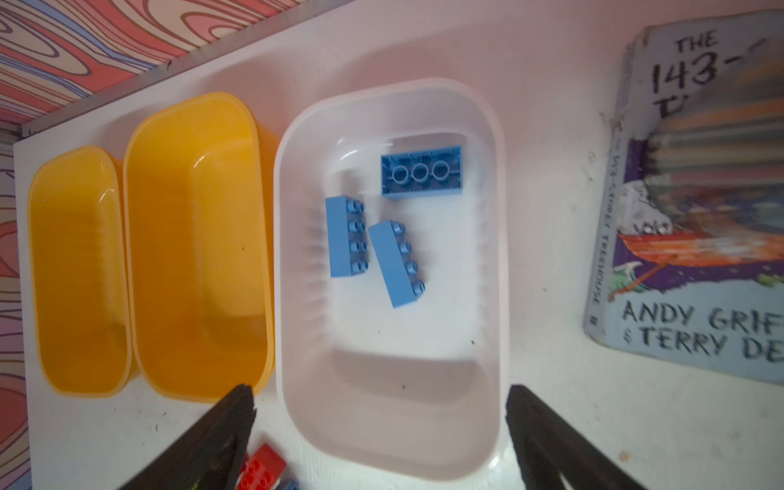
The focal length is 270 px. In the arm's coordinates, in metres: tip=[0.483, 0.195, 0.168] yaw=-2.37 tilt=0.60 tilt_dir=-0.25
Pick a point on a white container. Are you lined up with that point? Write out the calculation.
White container: at (393, 381)
Where the gripper would land if lowered vertically: (432, 313)
Error right in the image ≈ -0.035 m
Error up in the image ≈ -0.060 m
Image right, in the arm's axes = (cos(yaw), sin(yaw)) = (cos(-2.37), sin(-2.37)) = (-0.717, -0.697)
Image up, in the arm's axes = (-sin(yaw), cos(yaw)) = (0.697, -0.717)
Move = error right × image right + error up × image up = -0.035 × (-0.717, -0.697) + (-0.060) × (0.697, -0.717) = (-0.017, 0.067) m
Goal = tip + move = (0.483, 0.195) + (-0.017, 0.067) = (0.466, 0.262) m
Length of the move = √((-0.017)² + 0.067²) = 0.069 m
Lined up (within 0.02 m)? 0.069 ≥ 0.02, so no
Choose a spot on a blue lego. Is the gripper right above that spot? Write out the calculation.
Blue lego: at (390, 246)
Where the gripper would land if lowered vertically: (432, 313)
Error right in the image ≈ -0.028 m
Error up in the image ≈ 0.053 m
Image right, in the arm's axes = (cos(yaw), sin(yaw)) = (cos(-2.37), sin(-2.37)) = (-0.717, -0.697)
Image up, in the arm's axes = (-sin(yaw), cos(yaw)) = (0.697, -0.717)
Move = error right × image right + error up × image up = -0.028 × (-0.717, -0.697) + 0.053 × (0.697, -0.717) = (0.057, -0.018) m
Goal = tip + move = (0.483, 0.195) + (0.057, -0.018) = (0.540, 0.177) m
Length of the move = √(0.057² + (-0.018)²) = 0.060 m
Lined up (within 0.02 m)? 0.060 ≥ 0.02, so no
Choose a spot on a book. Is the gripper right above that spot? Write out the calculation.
Book: at (687, 290)
Where the gripper would land if lowered vertically: (432, 313)
Error right in the image ≈ 0.157 m
Error up in the image ≈ 0.026 m
Image right, in the arm's axes = (cos(yaw), sin(yaw)) = (cos(-2.37), sin(-2.37)) = (-0.717, -0.697)
Image up, in the arm's axes = (-sin(yaw), cos(yaw)) = (0.697, -0.717)
Move = error right × image right + error up × image up = 0.157 × (-0.717, -0.697) + 0.026 × (0.697, -0.717) = (-0.094, -0.128) m
Goal = tip + move = (0.483, 0.195) + (-0.094, -0.128) = (0.389, 0.067) m
Length of the move = √((-0.094)² + (-0.128)²) = 0.159 m
Lined up (within 0.02 m)? 0.159 ≥ 0.02, so no
